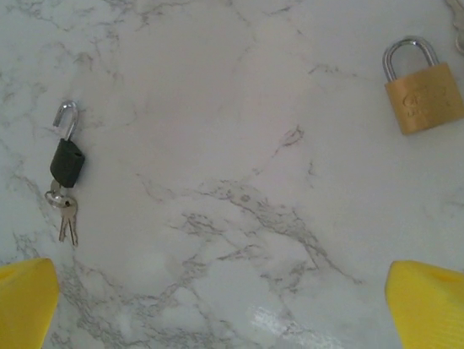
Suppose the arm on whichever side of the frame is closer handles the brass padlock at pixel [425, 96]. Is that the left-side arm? no
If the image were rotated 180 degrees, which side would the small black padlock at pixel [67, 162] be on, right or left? right
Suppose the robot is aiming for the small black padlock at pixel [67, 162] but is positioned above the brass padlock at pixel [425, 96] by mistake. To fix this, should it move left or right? left
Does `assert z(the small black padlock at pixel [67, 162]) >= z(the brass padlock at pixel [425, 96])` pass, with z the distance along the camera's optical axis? yes
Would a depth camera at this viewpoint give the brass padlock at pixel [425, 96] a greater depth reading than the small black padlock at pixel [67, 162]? no
